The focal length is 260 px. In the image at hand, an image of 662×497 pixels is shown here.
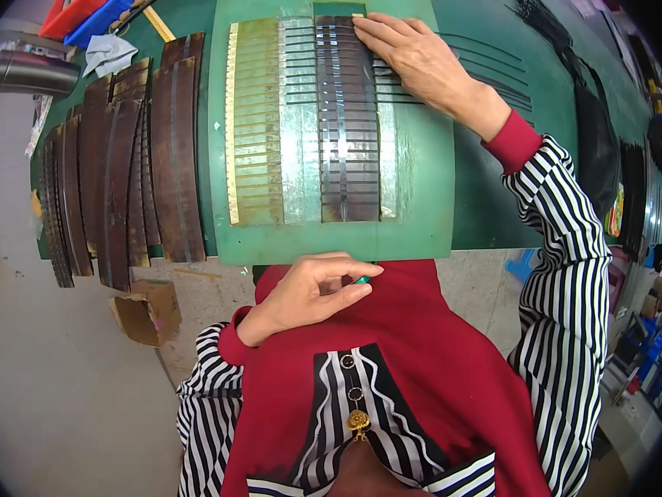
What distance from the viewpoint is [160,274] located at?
1.04 meters

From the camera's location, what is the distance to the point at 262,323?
0.26m

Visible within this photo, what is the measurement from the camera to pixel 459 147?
0.28m

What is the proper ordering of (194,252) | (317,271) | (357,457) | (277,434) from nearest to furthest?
1. (357,457)
2. (277,434)
3. (317,271)
4. (194,252)

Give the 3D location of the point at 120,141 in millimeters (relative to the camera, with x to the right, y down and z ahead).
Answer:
(-264, -138, 218)

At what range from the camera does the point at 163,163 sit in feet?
0.82

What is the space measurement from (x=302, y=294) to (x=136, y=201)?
24.3 centimetres

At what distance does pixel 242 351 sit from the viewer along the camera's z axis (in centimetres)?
26.0

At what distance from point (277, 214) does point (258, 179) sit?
4.6 centimetres

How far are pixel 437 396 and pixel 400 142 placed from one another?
0.26 m

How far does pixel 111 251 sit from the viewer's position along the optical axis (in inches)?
10.04

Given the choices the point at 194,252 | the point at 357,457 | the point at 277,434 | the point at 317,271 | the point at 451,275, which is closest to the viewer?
the point at 357,457

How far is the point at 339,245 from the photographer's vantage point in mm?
302

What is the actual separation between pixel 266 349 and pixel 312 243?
0.13 metres

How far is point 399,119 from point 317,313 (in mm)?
235

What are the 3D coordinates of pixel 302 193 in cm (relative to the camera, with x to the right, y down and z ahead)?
(-3.2, -6.2, 28.2)

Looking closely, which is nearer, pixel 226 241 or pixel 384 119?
pixel 384 119

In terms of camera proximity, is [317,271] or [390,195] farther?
[390,195]

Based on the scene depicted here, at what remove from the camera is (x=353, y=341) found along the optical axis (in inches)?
8.24

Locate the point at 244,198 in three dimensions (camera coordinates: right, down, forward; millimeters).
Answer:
(-98, -58, 275)

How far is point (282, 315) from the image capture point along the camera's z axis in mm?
251

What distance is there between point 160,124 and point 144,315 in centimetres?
95.0
